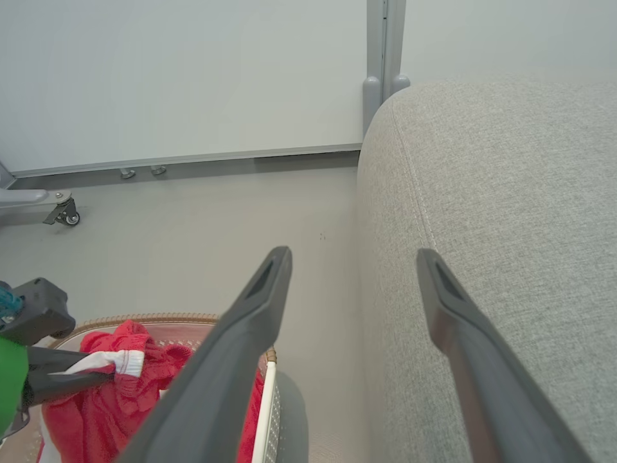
Operator: Distance from camera to the spot at pixel (500, 173): does it exceed 11 cm?
Robot: yes
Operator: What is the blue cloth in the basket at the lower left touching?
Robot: The cloth there is red, not blue.
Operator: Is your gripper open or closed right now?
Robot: It's open.
Operator: The grey post seen at (383, 63) — depth?
Robot: 66.4 cm
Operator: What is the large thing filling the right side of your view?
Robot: It's a piece of furniture covered in light grey fabric, perhaps a sofa.
